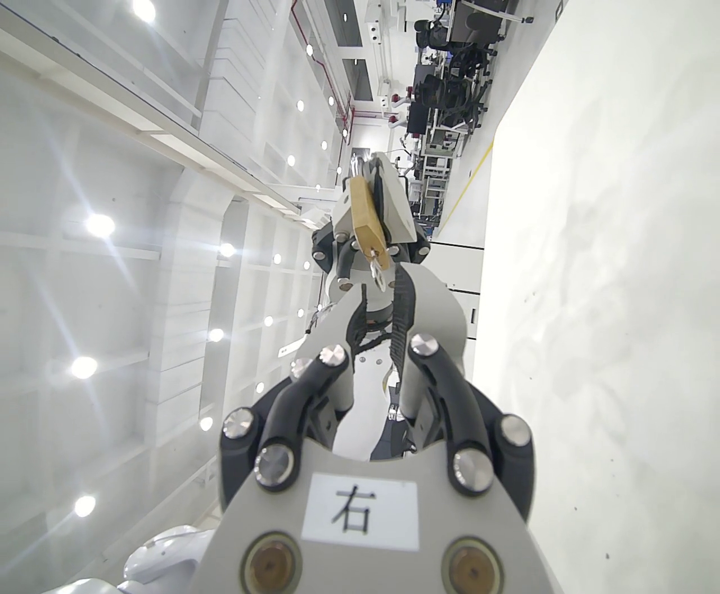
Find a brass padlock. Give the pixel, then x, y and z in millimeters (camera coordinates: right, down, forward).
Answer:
[365, 217], at (-1, -32, 133)

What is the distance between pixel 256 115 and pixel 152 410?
431.4 cm

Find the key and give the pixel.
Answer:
(379, 278)

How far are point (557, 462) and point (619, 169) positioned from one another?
0.251 metres

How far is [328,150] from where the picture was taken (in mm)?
5982

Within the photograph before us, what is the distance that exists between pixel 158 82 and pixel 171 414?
3.958 meters

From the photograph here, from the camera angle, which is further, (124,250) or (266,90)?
(266,90)

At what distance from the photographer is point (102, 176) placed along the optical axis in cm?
245.4

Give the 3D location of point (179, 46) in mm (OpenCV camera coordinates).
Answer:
(-2194, -2705, 2843)

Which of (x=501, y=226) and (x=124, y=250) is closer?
(x=501, y=226)

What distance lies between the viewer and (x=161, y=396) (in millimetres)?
3205

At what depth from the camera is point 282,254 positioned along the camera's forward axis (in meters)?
5.205

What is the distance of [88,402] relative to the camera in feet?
8.220

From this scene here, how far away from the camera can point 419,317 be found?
10.0 cm

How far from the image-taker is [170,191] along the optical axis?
3.154m

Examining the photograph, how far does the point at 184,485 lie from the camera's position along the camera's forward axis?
3.496 metres

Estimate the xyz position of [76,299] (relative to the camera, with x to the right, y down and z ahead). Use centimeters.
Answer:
(-281.6, 15.9, 236.7)

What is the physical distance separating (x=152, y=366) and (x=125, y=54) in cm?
338.0

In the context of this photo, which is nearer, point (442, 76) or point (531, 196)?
point (531, 196)
